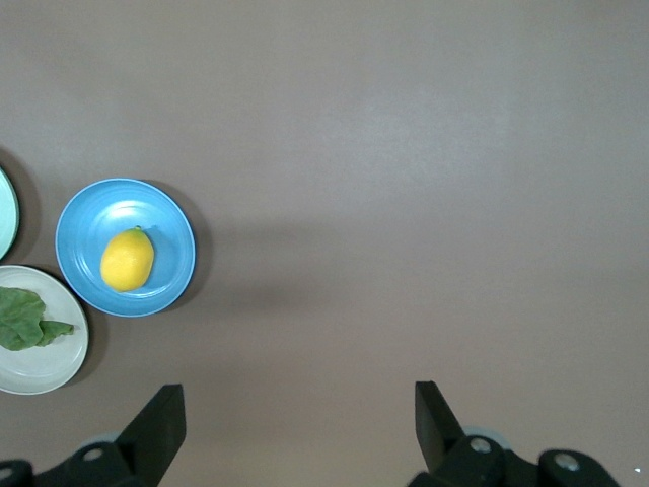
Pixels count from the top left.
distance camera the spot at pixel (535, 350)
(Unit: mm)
578 mm

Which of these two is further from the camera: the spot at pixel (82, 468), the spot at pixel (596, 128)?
the spot at pixel (596, 128)

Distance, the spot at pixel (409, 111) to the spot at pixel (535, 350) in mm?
395 mm

